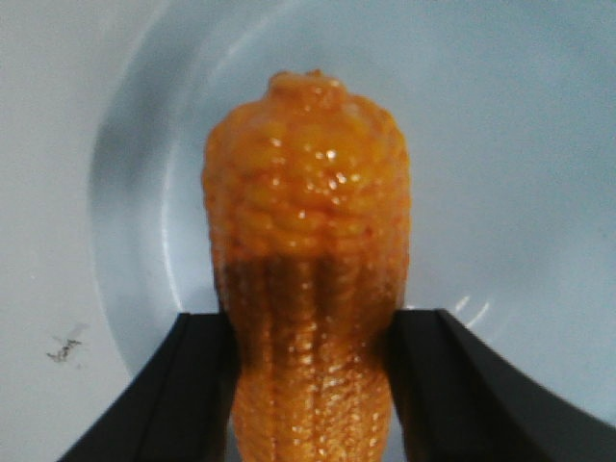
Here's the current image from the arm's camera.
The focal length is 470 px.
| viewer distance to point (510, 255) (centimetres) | 13 |
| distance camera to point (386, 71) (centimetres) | 12 |
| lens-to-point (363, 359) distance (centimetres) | 11 |
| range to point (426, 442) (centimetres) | 8 |
